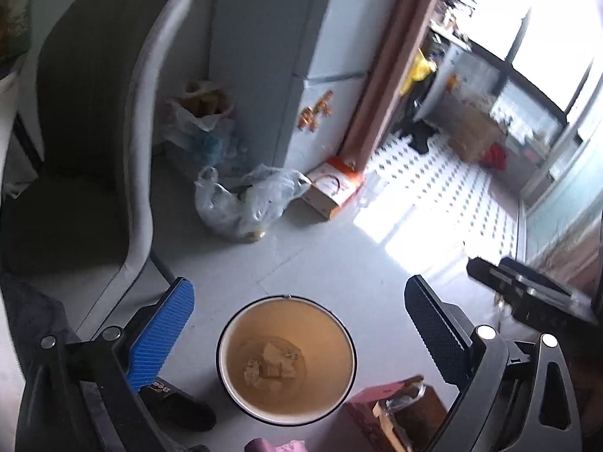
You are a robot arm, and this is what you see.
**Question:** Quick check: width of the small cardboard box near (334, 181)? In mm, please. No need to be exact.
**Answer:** Looks like 217 mm.

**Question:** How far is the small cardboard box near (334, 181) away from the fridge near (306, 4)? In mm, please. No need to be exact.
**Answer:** Looks like 769 mm.

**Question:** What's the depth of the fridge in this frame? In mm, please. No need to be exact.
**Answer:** It's 582 mm away.

